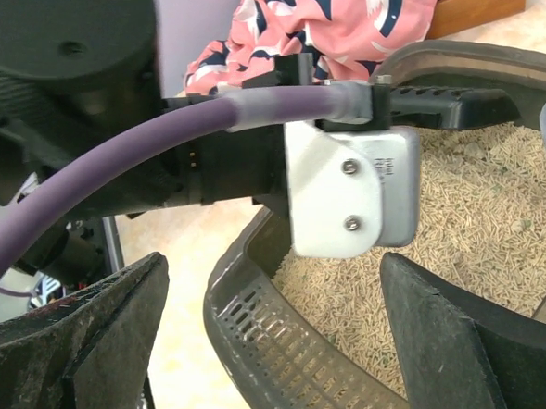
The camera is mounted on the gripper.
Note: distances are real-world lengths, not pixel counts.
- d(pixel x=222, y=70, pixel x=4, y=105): 544 millimeters
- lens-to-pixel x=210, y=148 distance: 188 millimeters
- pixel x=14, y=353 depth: 64 millimeters
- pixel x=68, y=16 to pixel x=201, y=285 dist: 379 millimeters
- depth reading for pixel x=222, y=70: 633 millimeters
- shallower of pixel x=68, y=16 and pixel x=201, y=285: pixel x=68, y=16
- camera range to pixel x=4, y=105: 120 millimeters
